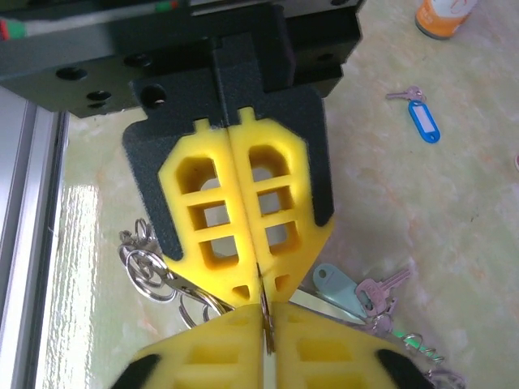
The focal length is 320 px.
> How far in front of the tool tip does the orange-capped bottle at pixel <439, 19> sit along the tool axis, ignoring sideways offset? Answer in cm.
about 33.3 centimeters
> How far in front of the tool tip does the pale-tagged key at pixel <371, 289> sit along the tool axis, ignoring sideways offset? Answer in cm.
about 11.4 centimeters
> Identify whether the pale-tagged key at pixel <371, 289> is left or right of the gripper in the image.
right
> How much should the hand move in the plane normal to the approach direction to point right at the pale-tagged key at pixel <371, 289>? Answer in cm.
right: 8.0 centimeters / down: 9.0 centimeters
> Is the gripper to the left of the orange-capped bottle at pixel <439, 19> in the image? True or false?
true
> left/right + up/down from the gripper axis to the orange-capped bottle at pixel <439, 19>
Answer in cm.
right: 19.7 centimeters / up: 10.4 centimeters
